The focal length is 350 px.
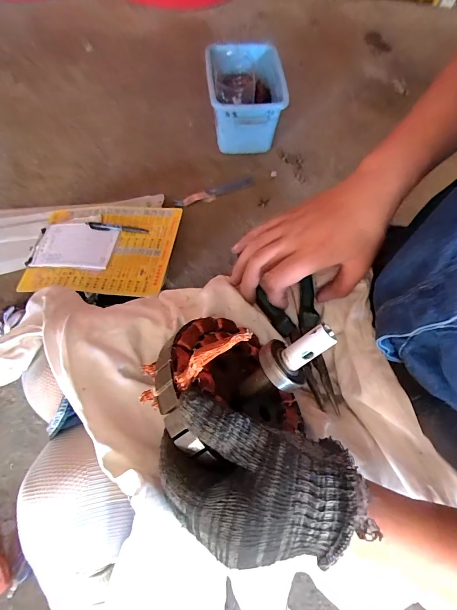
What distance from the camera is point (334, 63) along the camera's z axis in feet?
3.83

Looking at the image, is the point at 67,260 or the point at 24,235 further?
the point at 24,235

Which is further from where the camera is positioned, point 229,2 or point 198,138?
point 229,2

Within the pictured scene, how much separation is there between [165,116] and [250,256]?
930mm

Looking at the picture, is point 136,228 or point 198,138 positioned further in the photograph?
point 198,138

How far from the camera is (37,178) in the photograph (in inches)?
35.37

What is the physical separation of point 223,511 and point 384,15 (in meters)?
1.72

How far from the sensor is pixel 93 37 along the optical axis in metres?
1.19

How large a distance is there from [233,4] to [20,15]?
0.74 m

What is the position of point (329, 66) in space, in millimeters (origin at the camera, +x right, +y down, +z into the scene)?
(338, -795, 1157)

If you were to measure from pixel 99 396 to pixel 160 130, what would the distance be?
3.261 ft

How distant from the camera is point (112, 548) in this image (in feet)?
0.84

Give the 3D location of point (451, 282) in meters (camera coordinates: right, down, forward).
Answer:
(0.124, -0.013, 0.192)

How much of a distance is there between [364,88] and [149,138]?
726mm

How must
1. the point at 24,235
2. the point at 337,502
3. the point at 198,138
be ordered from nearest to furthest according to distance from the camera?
the point at 337,502
the point at 24,235
the point at 198,138

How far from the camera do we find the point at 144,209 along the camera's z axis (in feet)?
2.35

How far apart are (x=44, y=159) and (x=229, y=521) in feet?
3.38

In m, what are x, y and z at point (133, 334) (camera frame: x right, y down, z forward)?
(-0.085, 0.026, 0.310)

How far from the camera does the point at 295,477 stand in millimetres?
200

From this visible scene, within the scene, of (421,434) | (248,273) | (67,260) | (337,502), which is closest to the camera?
(337,502)

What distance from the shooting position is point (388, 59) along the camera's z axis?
119.8cm

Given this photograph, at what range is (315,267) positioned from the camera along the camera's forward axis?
30.6 centimetres

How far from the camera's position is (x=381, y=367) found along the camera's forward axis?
11.91 inches
